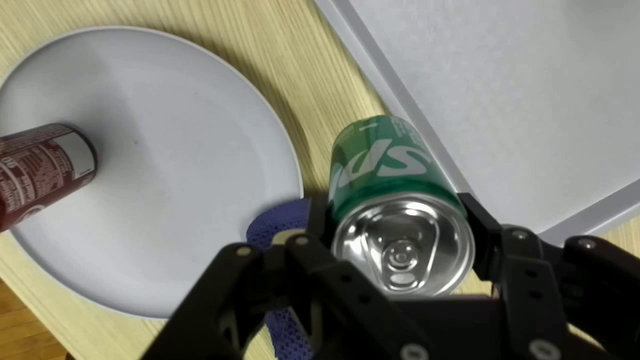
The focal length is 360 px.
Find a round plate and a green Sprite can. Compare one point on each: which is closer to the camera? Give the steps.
Round plate: pixel (178, 121), depth ~ 29.8 cm
Green Sprite can: pixel (403, 238), depth ~ 13.8 cm
Comparison: 13.8 < 29.8
Answer: green Sprite can
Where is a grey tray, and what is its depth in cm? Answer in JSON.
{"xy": [516, 70], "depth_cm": 28.0}
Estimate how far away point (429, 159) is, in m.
0.161
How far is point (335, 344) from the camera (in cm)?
8.2
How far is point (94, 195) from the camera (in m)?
0.322
